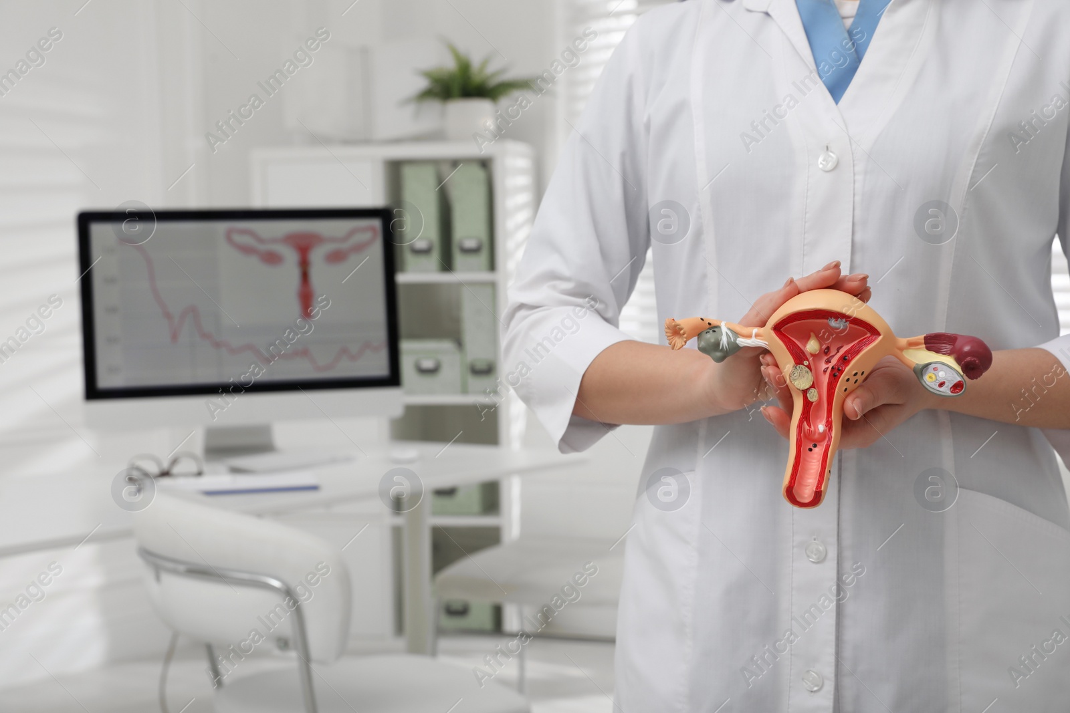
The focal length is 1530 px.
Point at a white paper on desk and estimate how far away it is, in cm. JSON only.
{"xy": [244, 483], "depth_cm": 294.4}
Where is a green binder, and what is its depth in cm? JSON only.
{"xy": [422, 219], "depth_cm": 391.8}
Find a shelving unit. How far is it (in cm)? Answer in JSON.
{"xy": [428, 288], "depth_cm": 416.7}
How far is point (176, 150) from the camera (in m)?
4.092
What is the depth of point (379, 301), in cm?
321.7
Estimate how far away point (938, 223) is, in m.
1.770
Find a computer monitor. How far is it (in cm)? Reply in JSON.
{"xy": [239, 317], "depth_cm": 312.6}
